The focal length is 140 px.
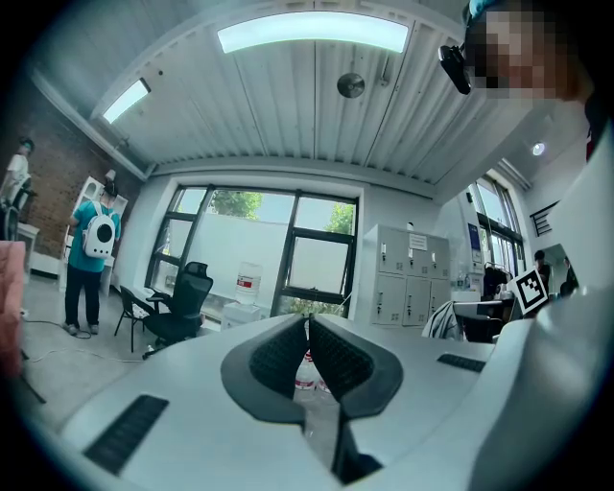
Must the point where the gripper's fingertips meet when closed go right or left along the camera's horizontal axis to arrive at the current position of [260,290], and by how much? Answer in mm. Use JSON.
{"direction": "left", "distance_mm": 709}

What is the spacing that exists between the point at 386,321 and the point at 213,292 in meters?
2.445

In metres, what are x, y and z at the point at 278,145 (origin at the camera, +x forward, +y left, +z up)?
(1.879, 0.420, 1.468)

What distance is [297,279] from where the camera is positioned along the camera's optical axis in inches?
84.50

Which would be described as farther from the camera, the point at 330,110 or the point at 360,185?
the point at 360,185

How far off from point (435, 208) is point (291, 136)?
2.519m

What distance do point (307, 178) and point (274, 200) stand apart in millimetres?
695

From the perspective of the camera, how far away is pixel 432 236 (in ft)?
4.361

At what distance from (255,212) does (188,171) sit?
5.711 feet

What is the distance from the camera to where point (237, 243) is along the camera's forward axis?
2252mm

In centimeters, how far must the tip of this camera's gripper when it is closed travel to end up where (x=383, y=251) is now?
139.3

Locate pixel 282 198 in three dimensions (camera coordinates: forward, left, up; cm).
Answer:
(242.2, 42.6, 80.6)

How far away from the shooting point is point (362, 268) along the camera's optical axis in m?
1.658

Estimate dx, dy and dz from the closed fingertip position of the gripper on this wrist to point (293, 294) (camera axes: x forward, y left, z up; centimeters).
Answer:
(181.1, 20.1, -63.8)

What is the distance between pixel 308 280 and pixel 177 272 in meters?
2.449

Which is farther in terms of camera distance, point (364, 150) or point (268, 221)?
point (268, 221)

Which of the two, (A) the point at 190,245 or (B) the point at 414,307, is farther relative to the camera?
(A) the point at 190,245

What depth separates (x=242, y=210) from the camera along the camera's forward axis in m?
2.406

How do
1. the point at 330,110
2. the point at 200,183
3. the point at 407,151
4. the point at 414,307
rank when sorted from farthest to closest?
the point at 200,183
the point at 407,151
the point at 330,110
the point at 414,307

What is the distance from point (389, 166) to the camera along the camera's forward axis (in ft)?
6.222

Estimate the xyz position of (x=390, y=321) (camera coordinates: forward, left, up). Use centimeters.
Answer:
(113.9, -77.1, -71.4)

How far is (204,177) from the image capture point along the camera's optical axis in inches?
89.88

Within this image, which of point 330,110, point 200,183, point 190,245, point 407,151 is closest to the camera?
point 330,110

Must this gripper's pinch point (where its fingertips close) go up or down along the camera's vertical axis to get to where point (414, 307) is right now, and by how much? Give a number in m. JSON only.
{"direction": "down", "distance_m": 0.561}

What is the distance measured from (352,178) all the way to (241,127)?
176.7cm

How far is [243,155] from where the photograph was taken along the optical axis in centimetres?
211.2

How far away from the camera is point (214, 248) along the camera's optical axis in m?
2.246
